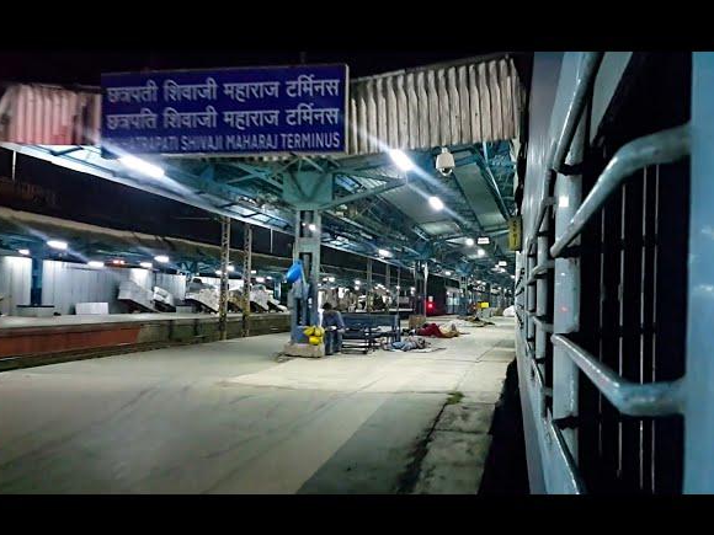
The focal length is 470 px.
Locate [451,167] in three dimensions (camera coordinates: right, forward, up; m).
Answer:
(1.62, 8.03, 1.71)

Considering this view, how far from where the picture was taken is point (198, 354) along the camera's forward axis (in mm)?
10329

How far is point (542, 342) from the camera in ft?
8.09

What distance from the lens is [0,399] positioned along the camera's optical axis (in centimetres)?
574

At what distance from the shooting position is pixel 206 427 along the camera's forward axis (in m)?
4.63

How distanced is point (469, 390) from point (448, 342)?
7.69m

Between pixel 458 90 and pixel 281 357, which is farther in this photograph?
pixel 281 357

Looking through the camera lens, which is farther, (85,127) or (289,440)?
(85,127)

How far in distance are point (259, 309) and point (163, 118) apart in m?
15.6

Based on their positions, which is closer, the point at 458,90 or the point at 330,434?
the point at 330,434

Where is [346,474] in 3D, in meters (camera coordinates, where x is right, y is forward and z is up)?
(-0.08, 3.44, -1.53)

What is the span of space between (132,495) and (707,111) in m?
3.44

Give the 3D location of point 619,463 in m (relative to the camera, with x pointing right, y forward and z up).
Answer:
(0.89, 1.58, -0.66)

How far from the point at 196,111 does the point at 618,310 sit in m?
6.13

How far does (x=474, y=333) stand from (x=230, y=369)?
469 inches

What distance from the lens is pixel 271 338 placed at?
1513 centimetres

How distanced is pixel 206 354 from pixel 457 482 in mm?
8150

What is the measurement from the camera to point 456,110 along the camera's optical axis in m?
6.83

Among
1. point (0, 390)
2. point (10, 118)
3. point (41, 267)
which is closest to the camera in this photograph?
point (0, 390)

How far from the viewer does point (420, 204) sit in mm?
14908

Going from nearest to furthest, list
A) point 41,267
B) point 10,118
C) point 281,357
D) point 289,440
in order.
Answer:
point 289,440
point 10,118
point 281,357
point 41,267

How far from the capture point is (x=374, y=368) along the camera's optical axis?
8611 millimetres

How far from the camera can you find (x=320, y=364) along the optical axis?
8.92m
